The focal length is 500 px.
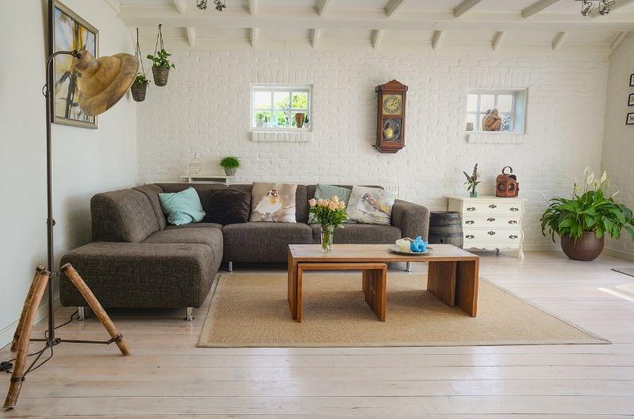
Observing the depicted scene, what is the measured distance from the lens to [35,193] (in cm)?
331

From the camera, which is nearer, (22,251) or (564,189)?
(22,251)

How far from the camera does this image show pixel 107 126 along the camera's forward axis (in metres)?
4.87

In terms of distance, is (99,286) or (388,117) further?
(388,117)

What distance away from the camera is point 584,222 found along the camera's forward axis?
573 cm

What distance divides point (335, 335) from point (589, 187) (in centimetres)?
484

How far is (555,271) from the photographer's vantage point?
5.28m

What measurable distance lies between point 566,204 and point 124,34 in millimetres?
5393

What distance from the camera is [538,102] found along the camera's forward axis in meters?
6.35

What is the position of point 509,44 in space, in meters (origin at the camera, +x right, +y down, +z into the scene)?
(2.40, -2.07, 6.21)

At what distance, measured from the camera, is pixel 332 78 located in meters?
6.12

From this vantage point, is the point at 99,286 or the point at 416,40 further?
the point at 416,40

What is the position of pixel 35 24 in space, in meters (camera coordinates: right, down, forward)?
(-1.89, -1.25, 3.34)

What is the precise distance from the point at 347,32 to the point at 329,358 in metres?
4.34

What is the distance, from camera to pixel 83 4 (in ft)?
13.8

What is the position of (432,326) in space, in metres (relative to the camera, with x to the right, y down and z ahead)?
(0.79, 0.80, 3.40)

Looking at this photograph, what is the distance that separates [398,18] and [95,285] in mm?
3940

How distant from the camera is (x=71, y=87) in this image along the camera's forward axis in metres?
3.90

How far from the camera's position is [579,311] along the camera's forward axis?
3801mm

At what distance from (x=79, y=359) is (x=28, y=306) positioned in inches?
21.0

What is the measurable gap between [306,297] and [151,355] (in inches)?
59.6

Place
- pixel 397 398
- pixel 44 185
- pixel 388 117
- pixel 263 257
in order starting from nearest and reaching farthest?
1. pixel 397 398
2. pixel 44 185
3. pixel 263 257
4. pixel 388 117

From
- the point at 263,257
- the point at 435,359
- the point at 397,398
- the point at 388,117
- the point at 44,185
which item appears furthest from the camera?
the point at 388,117
